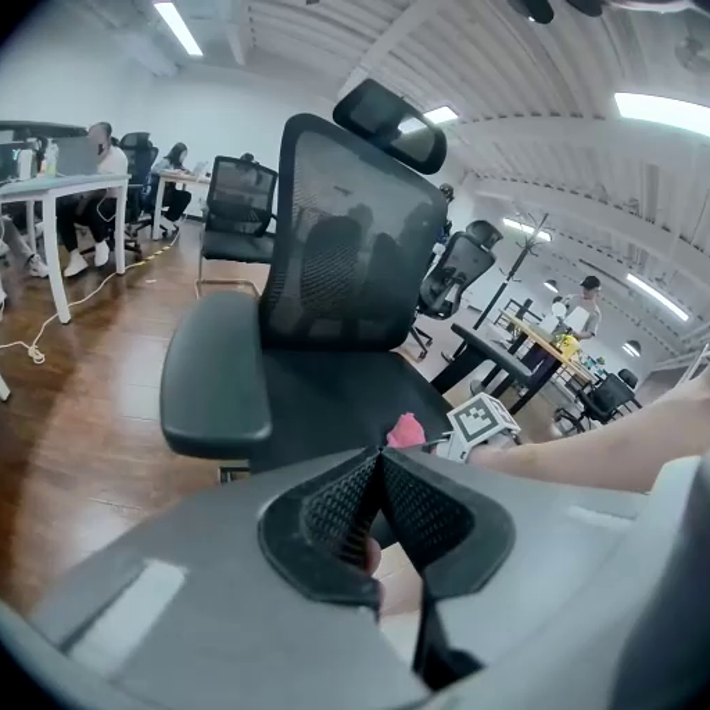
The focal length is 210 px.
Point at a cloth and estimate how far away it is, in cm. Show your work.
Position in the image: (404, 431)
Opposite edges: (387, 434), (421, 427)
Size in pixels = √((421 − 387)² + (434 − 427)²) = 35 px
Real size ≈ 6.7 cm
Distance = focal length × real size ÷ size in pixels = 210 × 6.7 ÷ 35 = 40.2 cm
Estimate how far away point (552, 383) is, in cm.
322.3
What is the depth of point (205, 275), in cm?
140.6
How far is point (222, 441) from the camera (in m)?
0.102
